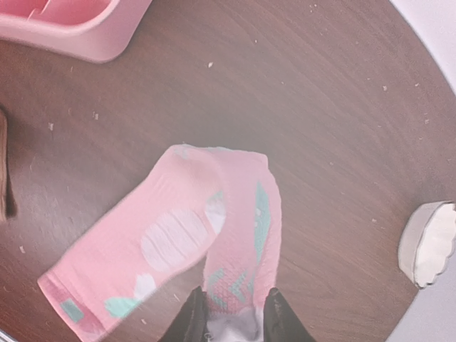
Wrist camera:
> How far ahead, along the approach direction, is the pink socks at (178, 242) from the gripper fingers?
Roughly 0.088 metres ahead of the tips.
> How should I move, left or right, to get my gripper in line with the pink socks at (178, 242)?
Left, that's it.
